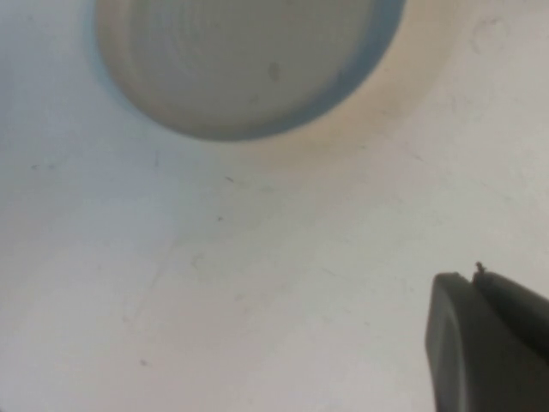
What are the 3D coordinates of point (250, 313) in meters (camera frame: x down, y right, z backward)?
(0.058, -0.010, -0.296)

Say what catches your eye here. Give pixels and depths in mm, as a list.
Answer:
- plate [240,61]: 327 mm

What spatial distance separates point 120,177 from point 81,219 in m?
0.035

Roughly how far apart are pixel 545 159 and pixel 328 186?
11.9 centimetres

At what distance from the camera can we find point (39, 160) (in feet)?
1.105

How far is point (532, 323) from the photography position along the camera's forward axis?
0.298 feet

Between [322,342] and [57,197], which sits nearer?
[322,342]

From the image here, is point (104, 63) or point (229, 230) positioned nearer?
point (229, 230)

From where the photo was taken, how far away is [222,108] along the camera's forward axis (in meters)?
0.323

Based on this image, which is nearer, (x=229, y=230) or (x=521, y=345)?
(x=521, y=345)

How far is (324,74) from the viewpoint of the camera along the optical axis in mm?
317

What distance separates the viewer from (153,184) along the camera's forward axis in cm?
32.1

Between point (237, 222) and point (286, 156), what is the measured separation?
5.0 centimetres

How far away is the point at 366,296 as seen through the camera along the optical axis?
288 mm

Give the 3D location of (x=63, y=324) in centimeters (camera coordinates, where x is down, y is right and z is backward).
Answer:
(6.8, -12.2, -31.3)

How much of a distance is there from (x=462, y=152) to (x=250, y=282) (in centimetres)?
14.1

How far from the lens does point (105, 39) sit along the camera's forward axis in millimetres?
347

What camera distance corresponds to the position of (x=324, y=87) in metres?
0.315
